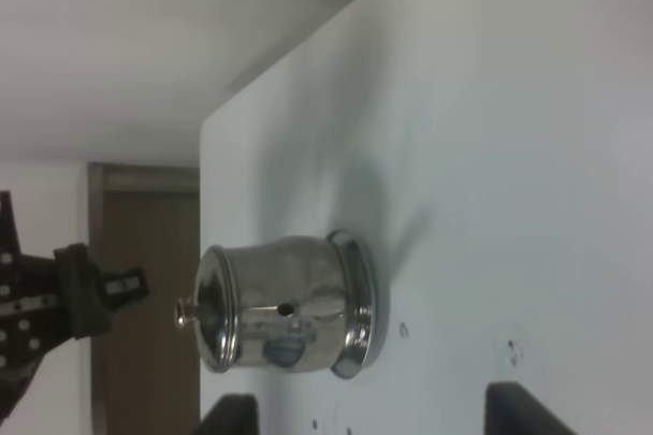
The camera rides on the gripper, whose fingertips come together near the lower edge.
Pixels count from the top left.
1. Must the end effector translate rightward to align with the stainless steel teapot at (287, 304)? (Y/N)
N.
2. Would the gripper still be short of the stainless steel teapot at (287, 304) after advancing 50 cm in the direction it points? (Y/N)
N.
